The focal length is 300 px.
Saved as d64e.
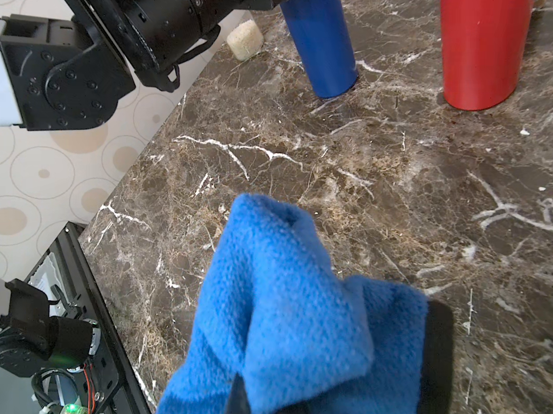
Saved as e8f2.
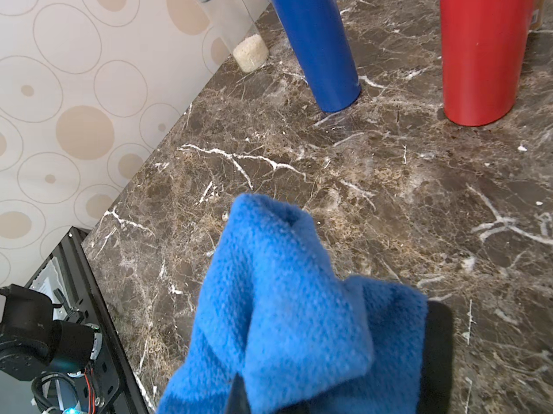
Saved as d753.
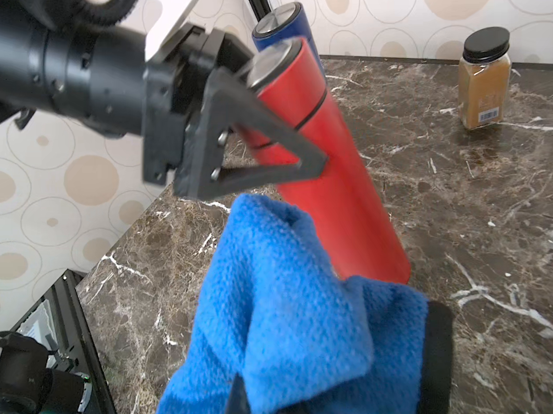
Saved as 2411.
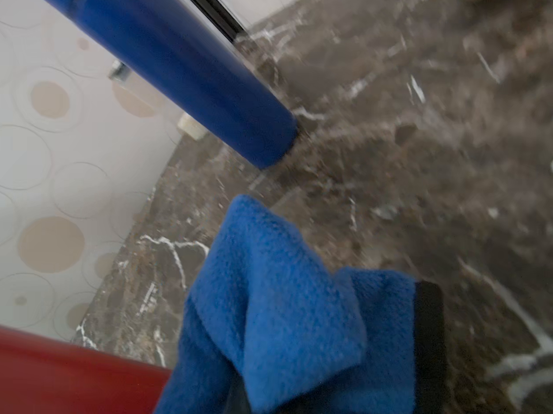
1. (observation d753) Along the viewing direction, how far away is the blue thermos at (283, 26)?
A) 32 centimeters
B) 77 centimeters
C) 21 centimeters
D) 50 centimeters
A
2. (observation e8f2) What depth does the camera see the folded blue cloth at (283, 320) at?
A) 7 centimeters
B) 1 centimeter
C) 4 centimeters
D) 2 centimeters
A
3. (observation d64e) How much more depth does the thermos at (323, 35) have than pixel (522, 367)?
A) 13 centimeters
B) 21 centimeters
A
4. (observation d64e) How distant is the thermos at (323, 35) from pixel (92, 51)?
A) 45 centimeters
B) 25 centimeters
B
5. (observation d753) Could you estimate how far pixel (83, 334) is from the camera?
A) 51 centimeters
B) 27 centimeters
A
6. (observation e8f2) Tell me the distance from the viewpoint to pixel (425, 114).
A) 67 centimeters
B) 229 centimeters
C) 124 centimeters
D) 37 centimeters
D
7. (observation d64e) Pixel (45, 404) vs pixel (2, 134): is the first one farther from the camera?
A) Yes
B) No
B
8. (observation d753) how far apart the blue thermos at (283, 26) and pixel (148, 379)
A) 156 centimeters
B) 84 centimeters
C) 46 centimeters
C
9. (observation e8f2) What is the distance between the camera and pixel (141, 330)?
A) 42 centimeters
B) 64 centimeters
A
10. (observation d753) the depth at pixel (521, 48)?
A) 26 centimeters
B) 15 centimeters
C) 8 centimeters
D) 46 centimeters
D
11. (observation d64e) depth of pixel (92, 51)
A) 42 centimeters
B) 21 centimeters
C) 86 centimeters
B
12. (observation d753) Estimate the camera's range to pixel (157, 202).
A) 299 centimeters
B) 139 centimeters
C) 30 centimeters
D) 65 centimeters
D
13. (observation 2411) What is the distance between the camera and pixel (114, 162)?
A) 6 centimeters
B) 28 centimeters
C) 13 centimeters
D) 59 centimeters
D
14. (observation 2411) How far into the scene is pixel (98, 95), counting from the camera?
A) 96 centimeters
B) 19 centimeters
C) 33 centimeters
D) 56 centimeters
D
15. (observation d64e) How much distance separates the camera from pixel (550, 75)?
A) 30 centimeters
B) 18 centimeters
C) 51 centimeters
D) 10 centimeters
A
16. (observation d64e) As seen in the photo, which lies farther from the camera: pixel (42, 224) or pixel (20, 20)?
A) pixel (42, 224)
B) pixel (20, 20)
A
